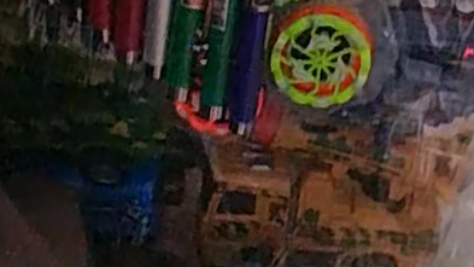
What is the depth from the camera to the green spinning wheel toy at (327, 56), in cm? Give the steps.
Edge pixels: (320, 2), (320, 110)
Physical size across the line of sight ~ 4.7 cm
Size in pixels = 110 - 2 = 108 px
Focal length ~ 740 px
Depth = focal length * physical size / size in pixels = 740 * 4.7 / 108 = 32.2 cm
